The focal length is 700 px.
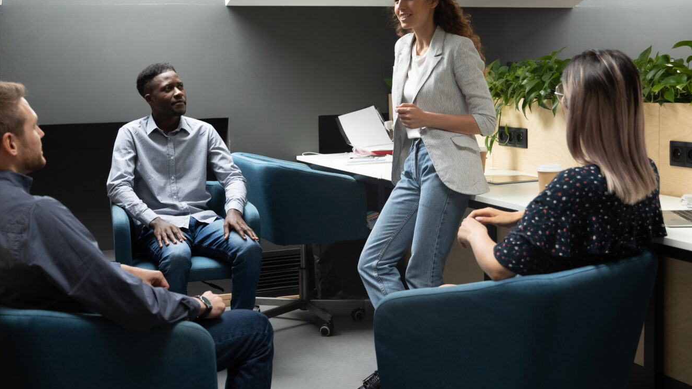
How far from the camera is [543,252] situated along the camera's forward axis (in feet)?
5.34

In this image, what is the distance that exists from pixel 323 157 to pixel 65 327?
2858 mm

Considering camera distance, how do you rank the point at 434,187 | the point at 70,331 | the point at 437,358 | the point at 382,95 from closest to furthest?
the point at 70,331 < the point at 437,358 < the point at 434,187 < the point at 382,95

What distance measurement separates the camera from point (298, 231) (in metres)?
3.22

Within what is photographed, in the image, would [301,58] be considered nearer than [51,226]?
No

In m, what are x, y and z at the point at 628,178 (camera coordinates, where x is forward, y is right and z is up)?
(1.62, 0.63, 0.04)

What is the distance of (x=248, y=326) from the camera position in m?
1.77

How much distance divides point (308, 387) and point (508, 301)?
1.43 m

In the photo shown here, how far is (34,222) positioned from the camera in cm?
132

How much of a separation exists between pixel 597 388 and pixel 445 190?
833 millimetres

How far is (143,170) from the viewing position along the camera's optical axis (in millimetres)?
3070

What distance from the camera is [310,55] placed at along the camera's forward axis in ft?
14.8

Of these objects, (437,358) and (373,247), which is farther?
(373,247)

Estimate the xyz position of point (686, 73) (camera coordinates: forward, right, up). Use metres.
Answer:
(2.57, 1.20, 0.43)

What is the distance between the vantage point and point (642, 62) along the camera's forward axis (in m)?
2.72

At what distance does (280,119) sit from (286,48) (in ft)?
1.49

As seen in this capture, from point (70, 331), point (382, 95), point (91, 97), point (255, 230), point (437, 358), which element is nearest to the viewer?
point (70, 331)

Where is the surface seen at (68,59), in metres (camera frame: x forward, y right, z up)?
(3.94, -1.62, 0.79)

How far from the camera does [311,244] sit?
3489 millimetres

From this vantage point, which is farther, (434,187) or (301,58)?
(301,58)

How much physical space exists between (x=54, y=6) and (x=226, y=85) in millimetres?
1110

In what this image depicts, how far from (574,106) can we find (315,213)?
170 cm

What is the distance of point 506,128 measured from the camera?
11.2ft
